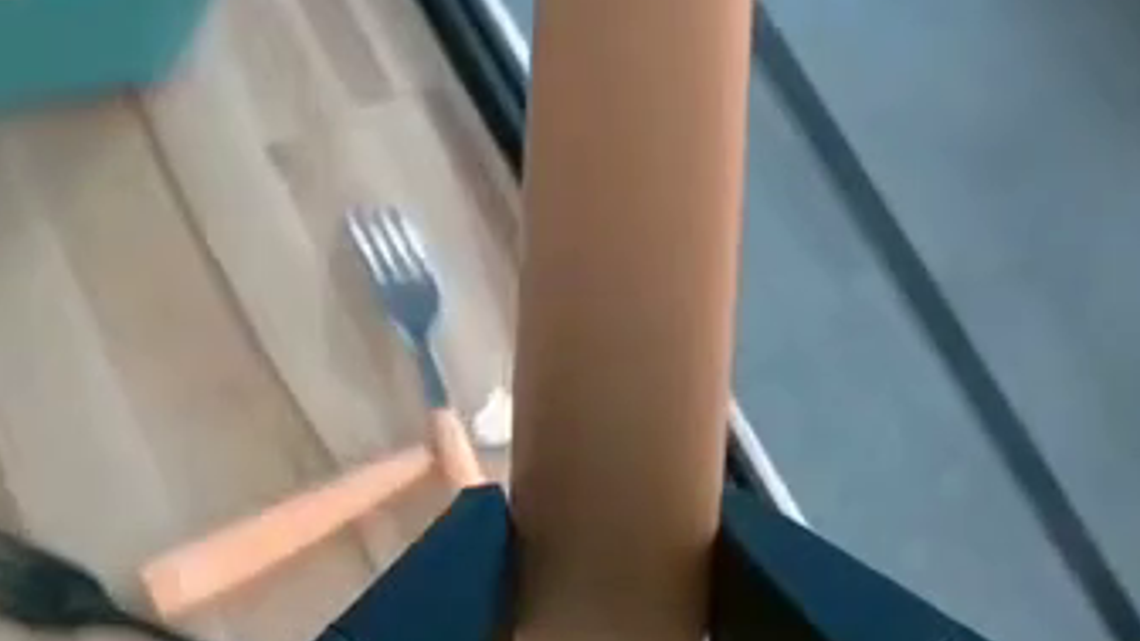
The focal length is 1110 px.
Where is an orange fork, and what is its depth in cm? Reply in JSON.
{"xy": [632, 198], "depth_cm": 9.4}
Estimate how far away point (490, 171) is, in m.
0.47
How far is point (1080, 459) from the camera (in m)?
1.72
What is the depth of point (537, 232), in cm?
9.7
